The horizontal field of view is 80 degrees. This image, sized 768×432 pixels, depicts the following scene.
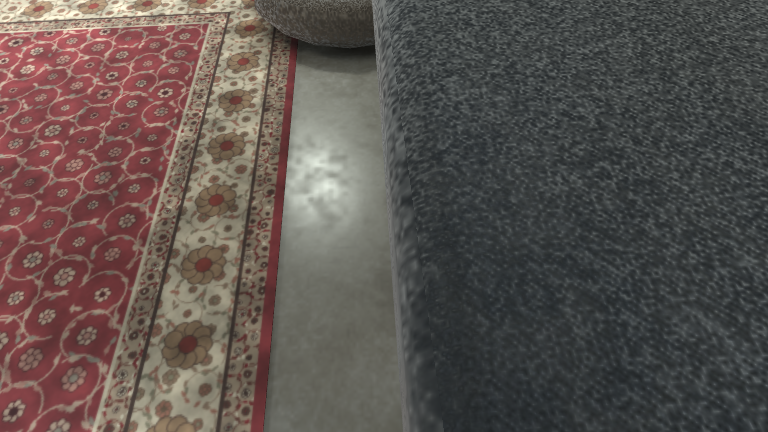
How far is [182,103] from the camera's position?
106.0 cm

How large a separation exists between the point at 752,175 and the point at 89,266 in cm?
93.7

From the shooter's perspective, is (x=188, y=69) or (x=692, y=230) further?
(x=188, y=69)

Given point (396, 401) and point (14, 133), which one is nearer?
point (396, 401)

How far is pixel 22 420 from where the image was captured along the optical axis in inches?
26.33

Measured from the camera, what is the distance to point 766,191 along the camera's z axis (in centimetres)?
35.2

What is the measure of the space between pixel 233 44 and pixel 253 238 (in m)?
0.61

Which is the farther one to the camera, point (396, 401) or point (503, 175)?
point (396, 401)

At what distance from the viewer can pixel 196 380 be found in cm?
69.7

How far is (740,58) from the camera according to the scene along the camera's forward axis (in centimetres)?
44.5

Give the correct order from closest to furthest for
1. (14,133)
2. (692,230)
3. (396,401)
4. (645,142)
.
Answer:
(692,230), (645,142), (396,401), (14,133)

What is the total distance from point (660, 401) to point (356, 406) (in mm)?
487

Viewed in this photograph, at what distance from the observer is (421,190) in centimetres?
36.8

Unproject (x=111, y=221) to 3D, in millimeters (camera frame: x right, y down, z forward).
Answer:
(-515, 10, 871)

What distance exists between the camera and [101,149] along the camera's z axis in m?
0.98

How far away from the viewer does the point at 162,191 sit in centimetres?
91.1

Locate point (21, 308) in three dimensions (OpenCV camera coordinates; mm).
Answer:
(-607, 155, 771)

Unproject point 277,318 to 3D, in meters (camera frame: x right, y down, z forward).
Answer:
(-0.175, 0.168, 0.757)

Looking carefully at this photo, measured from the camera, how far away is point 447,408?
0.27m

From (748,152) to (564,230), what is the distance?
0.18 metres

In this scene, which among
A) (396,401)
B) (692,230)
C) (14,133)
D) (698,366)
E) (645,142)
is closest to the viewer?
(698,366)

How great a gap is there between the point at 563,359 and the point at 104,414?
679mm

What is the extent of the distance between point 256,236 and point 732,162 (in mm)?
705
